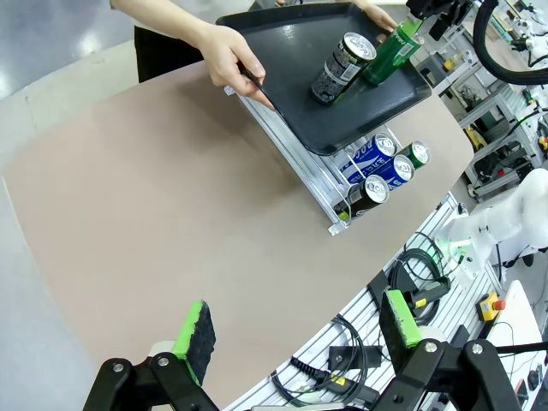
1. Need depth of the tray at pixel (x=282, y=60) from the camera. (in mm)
about 505 mm
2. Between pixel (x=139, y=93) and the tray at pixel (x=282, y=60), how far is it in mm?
about 291 mm
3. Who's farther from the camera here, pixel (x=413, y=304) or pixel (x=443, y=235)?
pixel (x=443, y=235)
